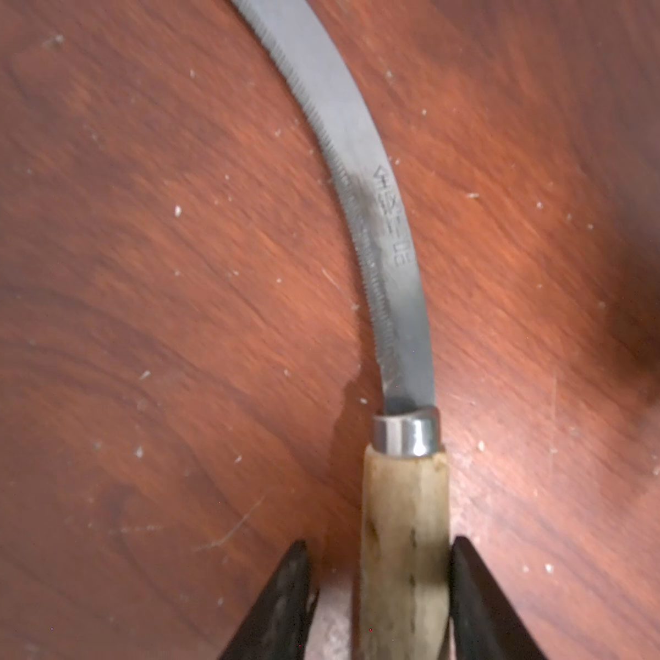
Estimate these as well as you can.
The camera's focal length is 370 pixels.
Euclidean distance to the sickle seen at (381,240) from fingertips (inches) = 2.9
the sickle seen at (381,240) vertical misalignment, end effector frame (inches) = 2.7 up
